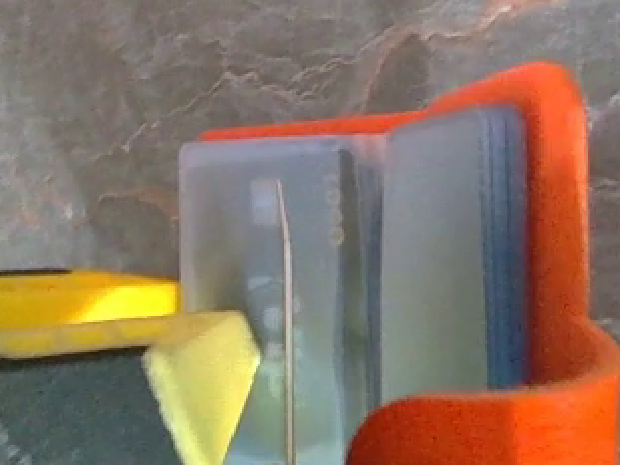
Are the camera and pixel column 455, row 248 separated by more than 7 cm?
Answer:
yes
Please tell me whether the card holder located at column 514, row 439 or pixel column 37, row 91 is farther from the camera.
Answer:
The farther one is pixel column 37, row 91.
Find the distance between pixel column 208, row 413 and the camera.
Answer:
I'd say 15.9 cm.
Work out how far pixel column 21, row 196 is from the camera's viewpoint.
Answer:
I'd say 28.2 cm.
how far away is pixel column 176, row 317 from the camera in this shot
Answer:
It's roughly 17.4 cm from the lens.
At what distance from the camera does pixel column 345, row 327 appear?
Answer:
Pixel column 345, row 327 sits about 16.7 cm away.
